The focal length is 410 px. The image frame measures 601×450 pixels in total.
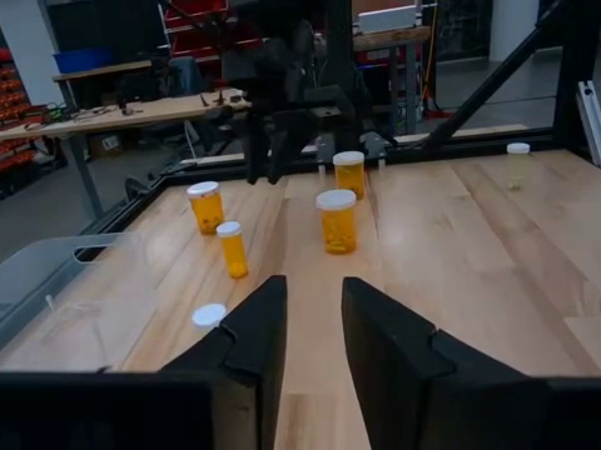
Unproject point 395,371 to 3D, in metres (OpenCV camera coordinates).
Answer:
(0.016, 0.026, 0.070)

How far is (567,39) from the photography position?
639mm

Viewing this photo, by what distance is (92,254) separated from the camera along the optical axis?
0.552 m

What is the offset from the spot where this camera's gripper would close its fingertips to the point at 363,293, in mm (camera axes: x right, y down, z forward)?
(9, -4, -16)

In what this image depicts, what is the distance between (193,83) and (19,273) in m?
2.697

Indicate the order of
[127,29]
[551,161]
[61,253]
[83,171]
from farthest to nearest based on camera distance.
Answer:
[127,29], [83,171], [551,161], [61,253]

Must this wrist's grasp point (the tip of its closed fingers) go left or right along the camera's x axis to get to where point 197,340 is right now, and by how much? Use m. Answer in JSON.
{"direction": "left", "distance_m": 0.101}

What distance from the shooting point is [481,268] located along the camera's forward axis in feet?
1.389

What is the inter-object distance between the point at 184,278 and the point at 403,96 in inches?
95.64

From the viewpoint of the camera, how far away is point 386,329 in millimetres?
76

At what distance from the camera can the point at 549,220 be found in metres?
0.496

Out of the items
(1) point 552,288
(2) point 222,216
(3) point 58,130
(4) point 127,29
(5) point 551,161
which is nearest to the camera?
(1) point 552,288

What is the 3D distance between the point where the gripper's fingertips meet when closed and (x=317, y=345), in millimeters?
251

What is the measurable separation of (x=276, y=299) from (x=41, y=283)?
17.81 inches

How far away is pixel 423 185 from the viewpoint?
64.3 cm

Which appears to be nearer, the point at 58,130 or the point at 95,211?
the point at 58,130

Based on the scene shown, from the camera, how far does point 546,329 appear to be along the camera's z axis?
0.335 meters

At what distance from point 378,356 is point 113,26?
14.038 feet

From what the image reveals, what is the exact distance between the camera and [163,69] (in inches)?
109.16

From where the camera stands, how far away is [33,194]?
3.798 meters

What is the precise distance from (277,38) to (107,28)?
3904 millimetres

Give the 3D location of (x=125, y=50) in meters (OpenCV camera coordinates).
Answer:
(-1.593, -1.590, 3.625)

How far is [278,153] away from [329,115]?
0.072m

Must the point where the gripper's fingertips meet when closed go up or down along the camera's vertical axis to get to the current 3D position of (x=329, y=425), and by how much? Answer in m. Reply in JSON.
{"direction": "down", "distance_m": 0.118}

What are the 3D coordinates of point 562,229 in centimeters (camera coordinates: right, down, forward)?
(29.9, 0.5, 47.2)

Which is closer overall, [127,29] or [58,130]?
[58,130]

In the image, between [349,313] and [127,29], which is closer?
[349,313]
